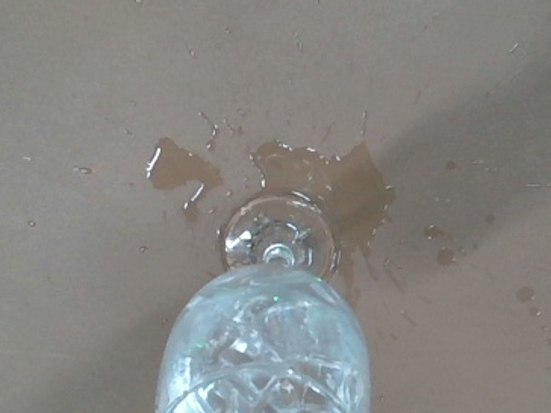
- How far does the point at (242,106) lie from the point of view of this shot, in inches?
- Around 13 in.
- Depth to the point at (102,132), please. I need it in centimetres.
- Around 35 cm.
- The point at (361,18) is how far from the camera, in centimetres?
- Around 32 cm.
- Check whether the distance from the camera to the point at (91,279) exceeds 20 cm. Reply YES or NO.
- YES.
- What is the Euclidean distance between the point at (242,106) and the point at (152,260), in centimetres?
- Around 11 cm.
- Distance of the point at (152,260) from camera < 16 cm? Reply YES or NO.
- NO.
